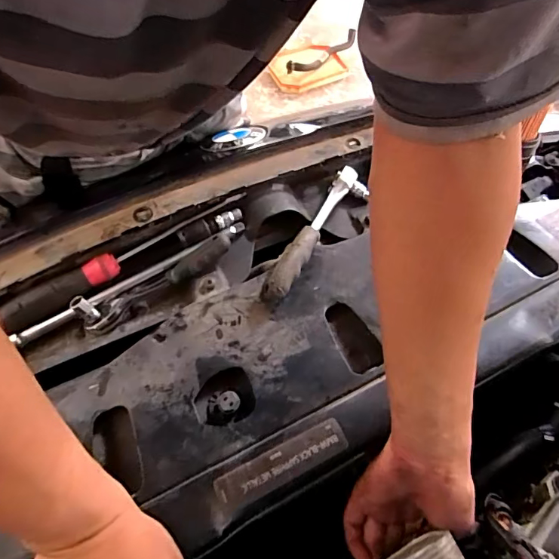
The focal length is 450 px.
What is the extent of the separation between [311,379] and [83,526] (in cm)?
18.3

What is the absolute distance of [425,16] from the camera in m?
0.180

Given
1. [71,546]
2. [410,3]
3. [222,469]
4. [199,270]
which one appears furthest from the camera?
[199,270]

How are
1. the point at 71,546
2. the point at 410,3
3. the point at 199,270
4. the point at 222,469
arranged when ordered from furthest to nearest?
the point at 199,270 > the point at 222,469 > the point at 71,546 > the point at 410,3

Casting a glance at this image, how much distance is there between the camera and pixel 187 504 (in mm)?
348

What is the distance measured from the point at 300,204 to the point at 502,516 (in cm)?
34.0

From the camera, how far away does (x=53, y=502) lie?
26.5 cm

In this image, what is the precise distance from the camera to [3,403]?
0.230 meters

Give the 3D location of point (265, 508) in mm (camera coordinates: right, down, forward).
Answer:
(-8, 159, 343)

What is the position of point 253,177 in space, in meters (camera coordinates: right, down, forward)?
(-0.027, -0.120, 0.510)

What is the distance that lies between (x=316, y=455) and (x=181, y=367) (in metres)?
0.134

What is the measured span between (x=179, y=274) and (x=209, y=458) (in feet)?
0.577

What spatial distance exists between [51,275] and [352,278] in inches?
11.40

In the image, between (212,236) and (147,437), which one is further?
(212,236)

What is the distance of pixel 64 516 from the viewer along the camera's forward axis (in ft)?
0.902

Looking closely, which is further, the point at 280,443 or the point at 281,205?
the point at 281,205

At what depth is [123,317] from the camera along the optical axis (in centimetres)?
45.9

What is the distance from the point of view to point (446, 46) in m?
0.184

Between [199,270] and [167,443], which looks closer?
[167,443]

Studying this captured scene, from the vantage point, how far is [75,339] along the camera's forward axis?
1.497ft

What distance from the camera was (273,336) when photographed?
41.6cm

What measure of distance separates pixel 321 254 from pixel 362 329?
0.296 feet

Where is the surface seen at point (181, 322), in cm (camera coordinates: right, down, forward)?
(-8.7, 3.6, 43.1)
